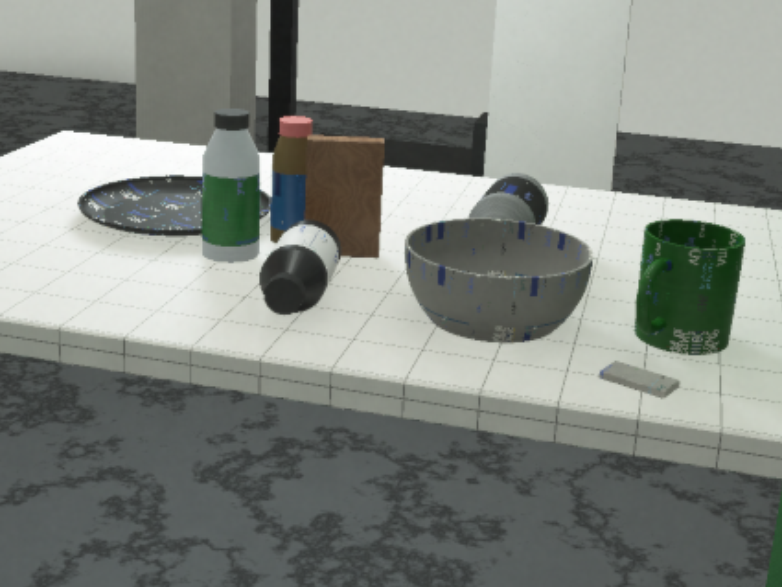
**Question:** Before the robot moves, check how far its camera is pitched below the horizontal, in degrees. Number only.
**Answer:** 21

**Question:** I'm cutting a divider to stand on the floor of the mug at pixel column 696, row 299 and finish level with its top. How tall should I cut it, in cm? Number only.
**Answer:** 8.1

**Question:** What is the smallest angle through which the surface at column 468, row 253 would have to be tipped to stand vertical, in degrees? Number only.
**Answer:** 17

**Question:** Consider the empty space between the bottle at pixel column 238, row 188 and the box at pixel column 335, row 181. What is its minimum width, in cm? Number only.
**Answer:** 4.0

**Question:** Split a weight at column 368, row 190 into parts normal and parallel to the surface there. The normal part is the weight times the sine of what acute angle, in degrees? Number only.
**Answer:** 0

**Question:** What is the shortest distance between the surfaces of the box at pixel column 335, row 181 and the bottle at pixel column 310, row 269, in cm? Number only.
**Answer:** 5.9

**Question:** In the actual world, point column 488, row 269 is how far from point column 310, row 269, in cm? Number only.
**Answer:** 17.0

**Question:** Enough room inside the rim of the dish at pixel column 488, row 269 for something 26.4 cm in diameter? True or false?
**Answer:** false

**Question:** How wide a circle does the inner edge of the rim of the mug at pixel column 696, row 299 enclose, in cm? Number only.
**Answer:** 7.0

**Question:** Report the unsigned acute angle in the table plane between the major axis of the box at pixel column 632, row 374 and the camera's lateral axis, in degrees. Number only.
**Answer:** 36

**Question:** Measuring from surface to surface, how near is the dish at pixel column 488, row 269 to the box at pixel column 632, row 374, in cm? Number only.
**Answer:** 5.6

